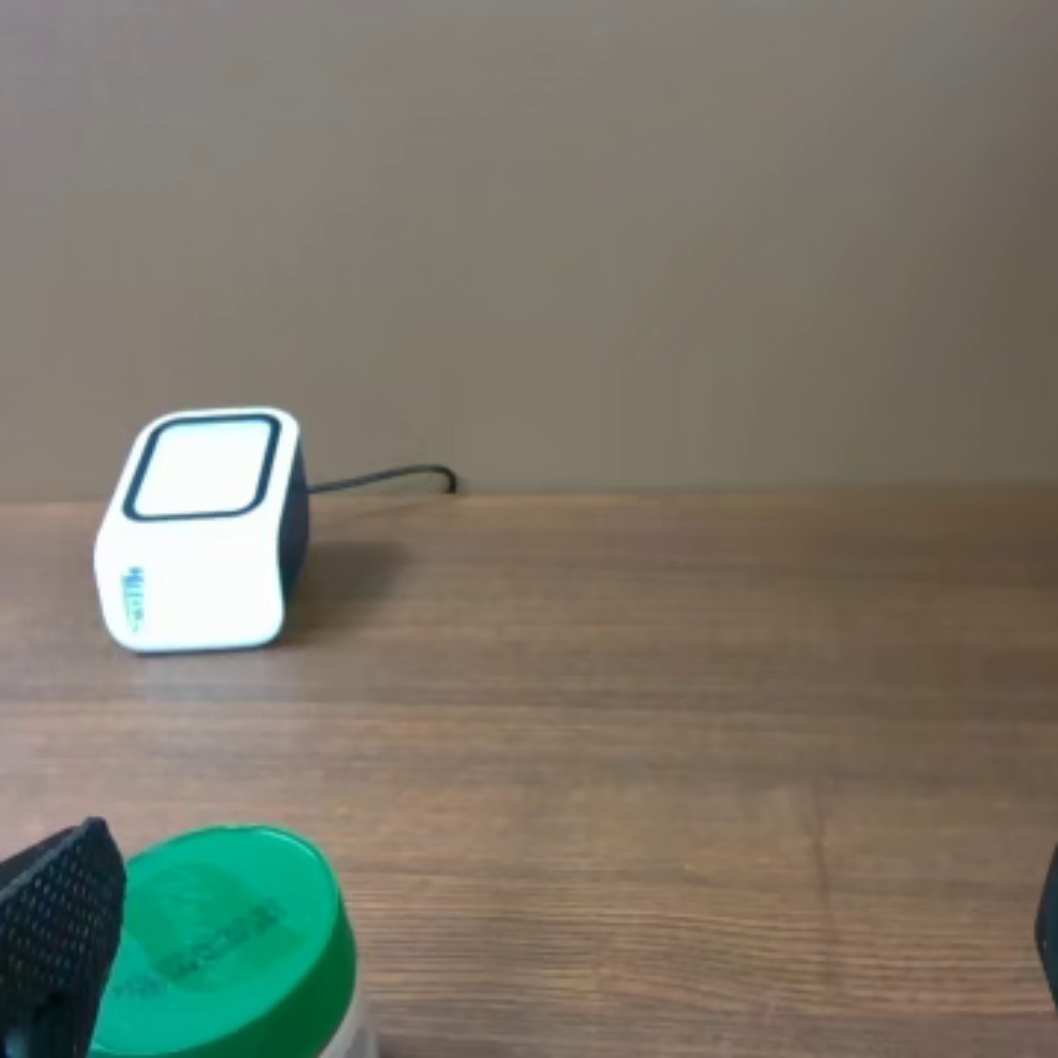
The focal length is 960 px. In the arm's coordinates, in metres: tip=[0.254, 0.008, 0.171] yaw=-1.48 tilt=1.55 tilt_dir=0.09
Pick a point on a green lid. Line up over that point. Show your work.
Green lid: pixel (233, 965)
Going straight down, the gripper lands: below the image
Offset right in the image ≈ -0.078 m
Offset up in the image ≈ 0.072 m
Image right, in the arm's axes = (cos(yaw), sin(yaw)) = (cos(-1.48), sin(-1.48)) = (0.091, -0.996)
Image up, in the arm's axes = (-sin(yaw), cos(yaw)) = (0.996, 0.091)
Move = offset right × image right + offset up × image up = -0.078 × (0.091, -0.996) + 0.072 × (0.996, 0.091) = (0.065, 0.084) m
New position = tip + move = (0.254, 0.008) + (0.065, 0.084) = (0.319, 0.092) m
Distance to move = √(0.065² + 0.084²) = 0.106 m
Lined up to begin with (within 0.02 m)? 0.106 ≥ 0.02, so no
